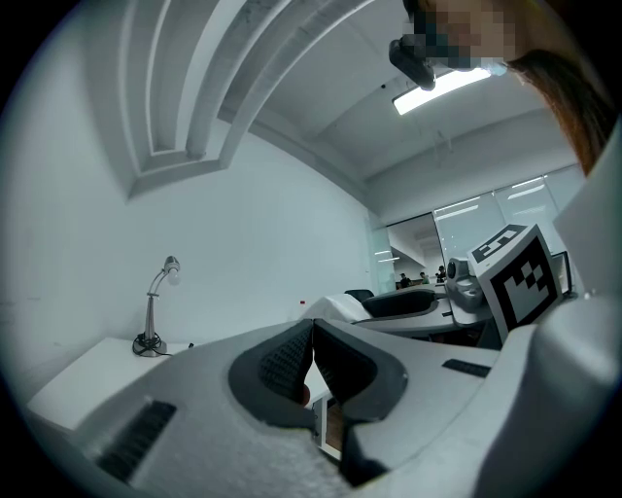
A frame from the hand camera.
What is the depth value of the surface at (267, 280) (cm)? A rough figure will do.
~95 cm
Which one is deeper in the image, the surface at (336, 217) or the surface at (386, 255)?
the surface at (386, 255)
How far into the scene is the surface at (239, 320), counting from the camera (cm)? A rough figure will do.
~76 cm
